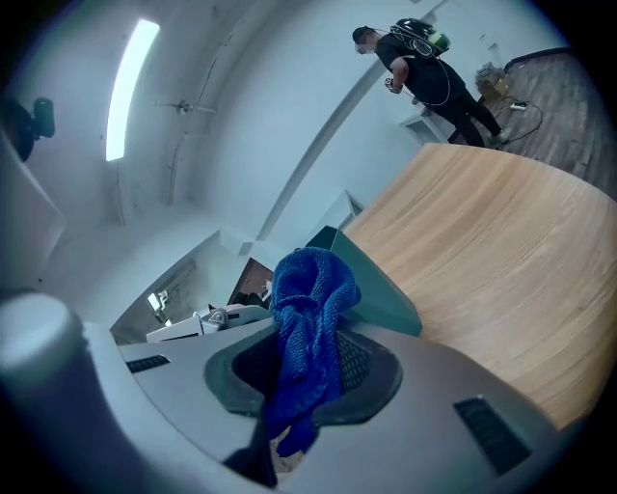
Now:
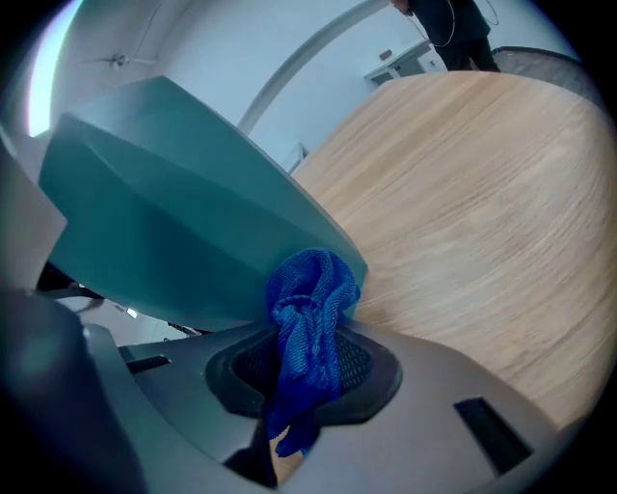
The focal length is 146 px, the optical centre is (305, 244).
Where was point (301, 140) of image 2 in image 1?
[347, 188]
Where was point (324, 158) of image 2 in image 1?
[382, 224]
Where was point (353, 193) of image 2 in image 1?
[413, 268]
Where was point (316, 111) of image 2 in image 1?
[359, 161]
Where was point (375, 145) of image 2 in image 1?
[427, 227]
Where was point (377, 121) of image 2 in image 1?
[426, 199]
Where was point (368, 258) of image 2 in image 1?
[425, 316]
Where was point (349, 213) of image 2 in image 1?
[412, 284]
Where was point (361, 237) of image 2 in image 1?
[421, 302]
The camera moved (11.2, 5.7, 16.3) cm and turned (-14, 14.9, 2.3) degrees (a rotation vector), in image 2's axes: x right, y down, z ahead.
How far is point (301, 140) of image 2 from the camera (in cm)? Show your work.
Same point in image 1: (347, 188)
Lens distortion: too large to triangulate
Depth: about 171.3 cm
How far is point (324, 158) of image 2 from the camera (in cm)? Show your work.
Same point in image 1: (382, 224)
Lens distortion: too large to triangulate
Depth: about 50.9 cm
